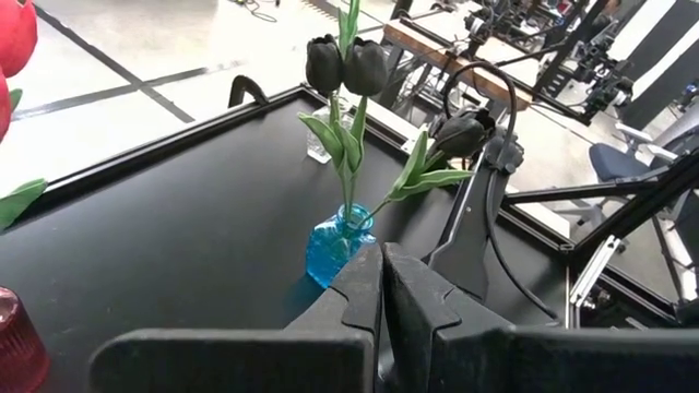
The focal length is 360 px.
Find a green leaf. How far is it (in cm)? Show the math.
Position in the image: (435, 179)
Edges: (390, 193), (465, 170)
Size in pixels = √((465 − 390)² + (193 − 170)²) = 78 px
Real size ≈ 7.8 cm
Depth = focal length × real size ÷ size in pixels = 360 × 7.8 ÷ 78 = 36.0 cm
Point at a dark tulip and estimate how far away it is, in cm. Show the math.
Position in the image: (365, 58)
Edges: (366, 40), (366, 95)
Size in pixels = 95 − 40 = 55 px
Real size ≈ 4.2 cm
Depth = focal length × real size ÷ size in pixels = 360 × 4.2 ÷ 55 = 27.5 cm
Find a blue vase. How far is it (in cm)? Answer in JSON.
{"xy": [339, 239], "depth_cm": 44.3}
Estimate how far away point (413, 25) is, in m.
1.82
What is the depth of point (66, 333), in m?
0.36
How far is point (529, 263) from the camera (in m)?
0.70
